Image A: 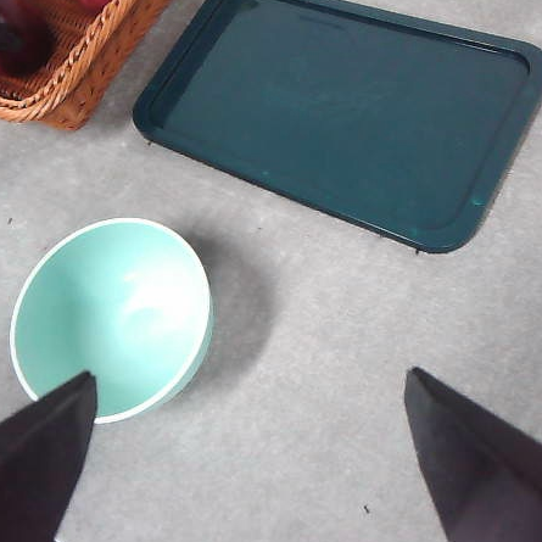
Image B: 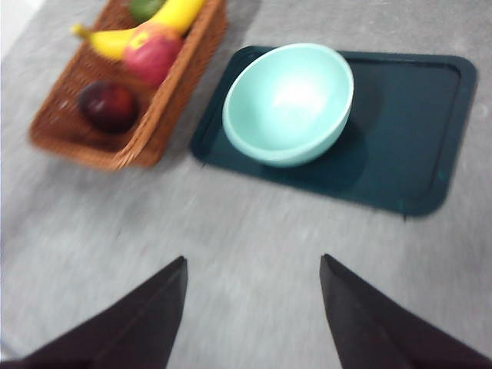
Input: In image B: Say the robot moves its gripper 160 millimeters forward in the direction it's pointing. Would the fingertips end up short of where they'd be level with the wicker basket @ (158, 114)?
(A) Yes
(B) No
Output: A
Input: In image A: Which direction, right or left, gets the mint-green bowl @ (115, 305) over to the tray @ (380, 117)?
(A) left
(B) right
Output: B
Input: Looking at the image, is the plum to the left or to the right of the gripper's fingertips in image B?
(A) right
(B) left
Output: B
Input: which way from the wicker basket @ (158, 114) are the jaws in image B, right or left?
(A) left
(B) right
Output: B
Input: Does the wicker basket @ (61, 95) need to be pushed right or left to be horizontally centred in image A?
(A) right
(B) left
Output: A
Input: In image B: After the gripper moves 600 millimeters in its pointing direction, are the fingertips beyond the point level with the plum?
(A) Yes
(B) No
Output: A
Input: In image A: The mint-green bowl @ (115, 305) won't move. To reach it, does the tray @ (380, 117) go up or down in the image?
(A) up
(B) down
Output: B
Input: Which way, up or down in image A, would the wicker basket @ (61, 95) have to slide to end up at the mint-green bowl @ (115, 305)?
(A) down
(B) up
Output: A
